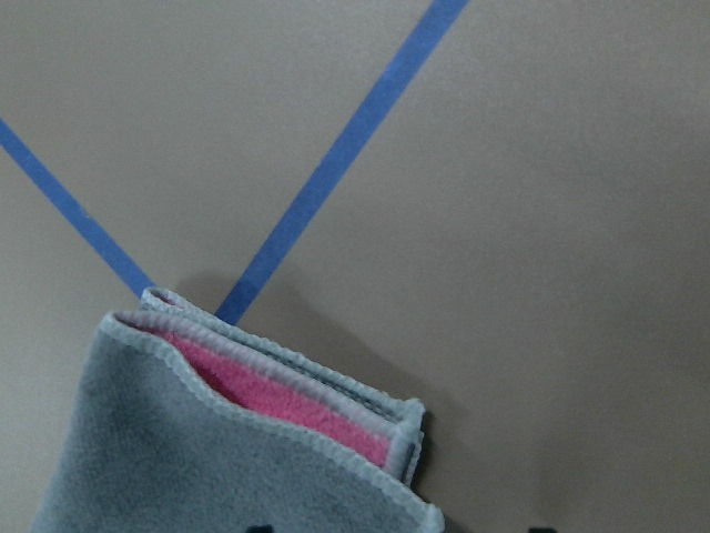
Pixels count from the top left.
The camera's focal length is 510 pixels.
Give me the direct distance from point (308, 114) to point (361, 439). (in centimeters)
11.3 centimeters.

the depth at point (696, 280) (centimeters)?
13.9 centimeters.

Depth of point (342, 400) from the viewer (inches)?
6.6 inches.

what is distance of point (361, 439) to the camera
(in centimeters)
16.4 centimeters.

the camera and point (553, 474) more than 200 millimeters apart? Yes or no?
No.

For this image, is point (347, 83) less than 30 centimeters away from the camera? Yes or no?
Yes.

